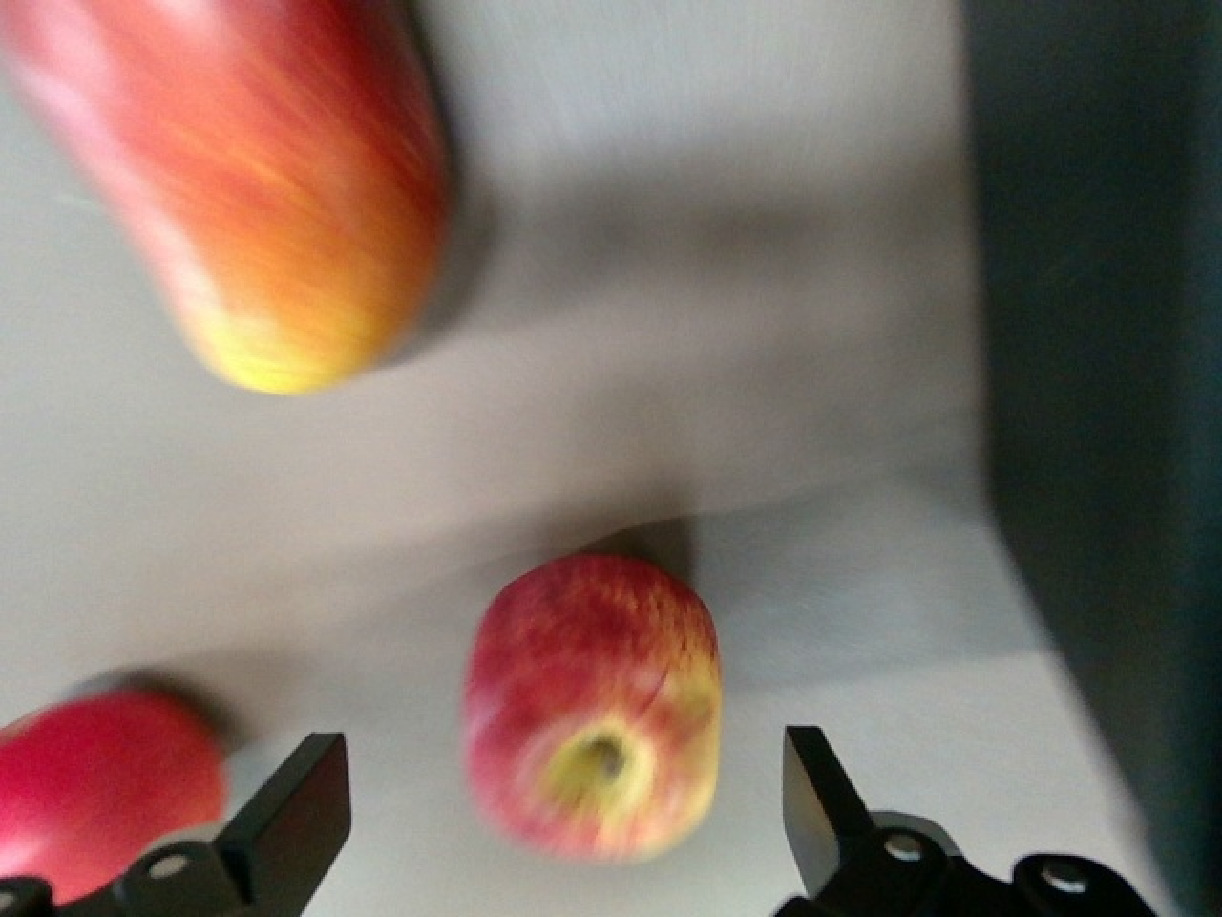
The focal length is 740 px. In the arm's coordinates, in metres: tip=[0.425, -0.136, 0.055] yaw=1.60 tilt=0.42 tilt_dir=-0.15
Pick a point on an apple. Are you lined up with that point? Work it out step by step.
Apple: pixel (592, 703)
Going straight down, the gripper lands at: (573, 727)
Gap right in the image ≈ 0.004 m
Gap up in the image ≈ 0.005 m
Image right, in the arm's axes = (cos(yaw), sin(yaw)) = (cos(1.60), sin(1.60)) = (-0.029, 1.000)
Image up, in the arm's axes = (-sin(yaw), cos(yaw)) = (-1.000, -0.029)
Move = gap right · image right + gap up · image up = 0.004 · (-0.029, 1.000) + 0.005 · (-1.000, -0.029) = (-0.005, 0.004) m
Target = tip + move = (0.425, -0.136) + (-0.005, 0.004) = (0.420, -0.132) m
Length of the move = √((-0.005)² + 0.004²) = 0.006 m
Lined up (within 0.02 m)? 0.006 < 0.02, so yes
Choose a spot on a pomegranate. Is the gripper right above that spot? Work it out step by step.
Pomegranate: pixel (105, 784)
Going straight down, the gripper lands at: (573, 727)
Gap right in the image ≈ -0.141 m
Gap up in the image ≈ -0.049 m
Image right, in the arm's axes = (cos(yaw), sin(yaw)) = (cos(1.60), sin(1.60)) = (-0.029, 1.000)
Image up, in the arm's axes = (-sin(yaw), cos(yaw)) = (-1.000, -0.029)
Move = gap right · image right + gap up · image up = -0.141 · (-0.029, 1.000) + (-0.049) · (-1.000, -0.029) = (0.053, -0.140) m
Target = tip + move = (0.425, -0.136) + (0.053, -0.140) = (0.478, -0.276) m
Length of the move = √(0.053² + (-0.140)²) = 0.150 m
Lined up (within 0.02 m)? 0.150 ≥ 0.02, so no
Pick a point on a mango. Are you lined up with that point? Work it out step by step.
Mango: pixel (249, 182)
Going straight down, the gripper lands at: (573, 727)
Gap right in the image ≈ -0.049 m
Gap up in the image ≈ 0.117 m
Image right, in the arm's axes = (cos(yaw), sin(yaw)) = (cos(1.60), sin(1.60)) = (-0.029, 1.000)
Image up, in the arm's axes = (-sin(yaw), cos(yaw)) = (-1.000, -0.029)
Move = gap right · image right + gap up · image up = -0.049 · (-0.029, 1.000) + 0.117 · (-1.000, -0.029) = (-0.116, -0.052) m
Target = tip + move = (0.425, -0.136) + (-0.116, -0.052) = (0.309, -0.188) m
Length of the move = √((-0.116)² + (-0.052)²) = 0.127 m
Lined up (within 0.02 m)? 0.127 ≥ 0.02, so no
